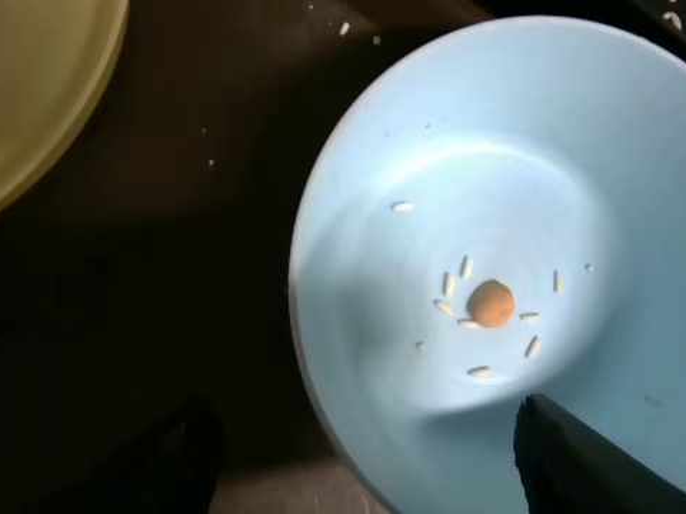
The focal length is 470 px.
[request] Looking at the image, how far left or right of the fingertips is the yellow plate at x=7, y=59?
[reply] It's 0.097 metres left.
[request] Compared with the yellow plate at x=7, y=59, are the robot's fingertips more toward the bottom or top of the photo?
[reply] The robot's fingertips are nearer the bottom of the photo than the yellow plate at x=7, y=59.
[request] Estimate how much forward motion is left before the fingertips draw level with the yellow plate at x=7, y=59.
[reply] I'd say 0.067 metres.
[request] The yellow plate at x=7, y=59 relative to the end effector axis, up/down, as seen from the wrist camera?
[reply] Jog 0.066 metres up.
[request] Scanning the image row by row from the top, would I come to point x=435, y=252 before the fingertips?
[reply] Yes.
